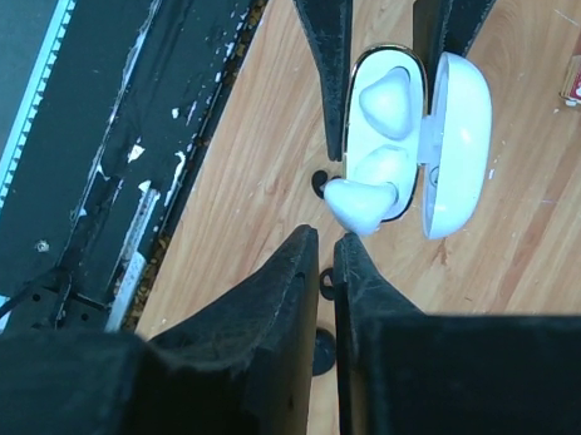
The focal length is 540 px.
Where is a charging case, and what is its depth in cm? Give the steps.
Pixel: (402, 141)
Edge pixels: (346, 129), (486, 164)
Span in the image = sqrt((486 - 346)^2 + (164 - 129)^2) = 144 px
True span ≈ 4.1 cm
Distance from the camera = focal length * true span / span in the image = 540 * 4.1 / 144 = 15.4 cm
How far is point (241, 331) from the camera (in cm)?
8.0
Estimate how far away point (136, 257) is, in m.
0.428
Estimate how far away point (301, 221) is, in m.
0.428
